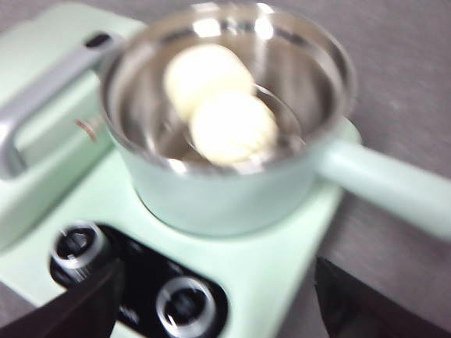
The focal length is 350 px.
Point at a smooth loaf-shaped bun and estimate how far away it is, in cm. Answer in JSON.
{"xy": [202, 70], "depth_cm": 24.7}
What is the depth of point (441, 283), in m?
0.282
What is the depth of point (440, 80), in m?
0.416
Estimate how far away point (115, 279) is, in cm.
11.2
